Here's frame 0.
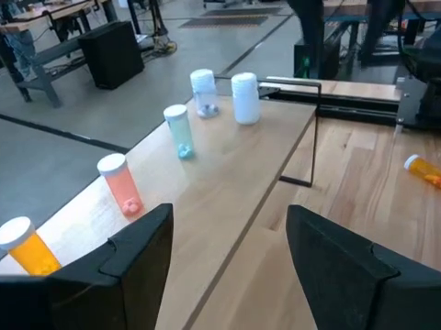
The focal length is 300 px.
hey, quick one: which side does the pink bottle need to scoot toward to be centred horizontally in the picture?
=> Right.
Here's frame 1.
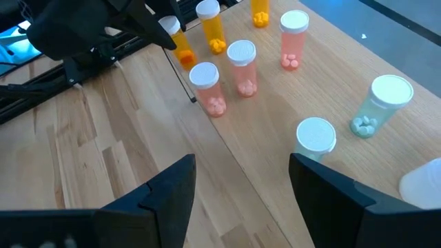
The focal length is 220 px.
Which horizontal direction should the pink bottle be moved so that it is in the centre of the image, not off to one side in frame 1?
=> Left.
